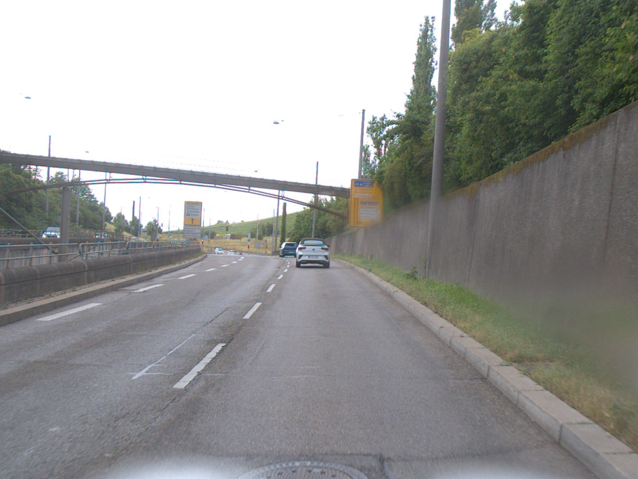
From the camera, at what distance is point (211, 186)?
2803 inches

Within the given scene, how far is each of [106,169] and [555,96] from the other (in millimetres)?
58920

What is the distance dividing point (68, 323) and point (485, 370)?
23.7 ft

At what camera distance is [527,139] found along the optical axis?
17.1 metres

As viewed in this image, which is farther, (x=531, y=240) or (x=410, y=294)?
(x=410, y=294)

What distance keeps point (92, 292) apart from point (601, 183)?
11.9m

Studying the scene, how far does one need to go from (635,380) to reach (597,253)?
10.0ft

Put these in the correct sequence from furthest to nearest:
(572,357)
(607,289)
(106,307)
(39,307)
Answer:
(106,307)
(39,307)
(607,289)
(572,357)

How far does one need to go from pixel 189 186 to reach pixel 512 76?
5805cm

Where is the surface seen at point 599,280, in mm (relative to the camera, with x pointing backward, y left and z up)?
(-8512, -3524, -483)

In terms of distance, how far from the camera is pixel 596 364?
22.8 ft

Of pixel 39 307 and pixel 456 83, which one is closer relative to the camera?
pixel 39 307

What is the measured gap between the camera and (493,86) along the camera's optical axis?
16.9 metres

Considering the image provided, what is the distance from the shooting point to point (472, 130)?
22247mm

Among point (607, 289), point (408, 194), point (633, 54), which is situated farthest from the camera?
point (408, 194)

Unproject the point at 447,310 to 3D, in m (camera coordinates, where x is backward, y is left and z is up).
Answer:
(-12.12, -2.27, -1.20)

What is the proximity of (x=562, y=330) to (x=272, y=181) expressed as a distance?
61.1 metres

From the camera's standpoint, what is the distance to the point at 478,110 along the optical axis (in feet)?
60.3

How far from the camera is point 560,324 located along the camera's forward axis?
871 cm

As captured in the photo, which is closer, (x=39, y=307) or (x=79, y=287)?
(x=39, y=307)

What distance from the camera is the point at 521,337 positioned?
9.18 m

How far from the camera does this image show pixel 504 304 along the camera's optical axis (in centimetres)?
1223

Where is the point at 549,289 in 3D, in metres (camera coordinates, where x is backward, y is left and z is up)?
(-10.38, -3.51, -0.72)
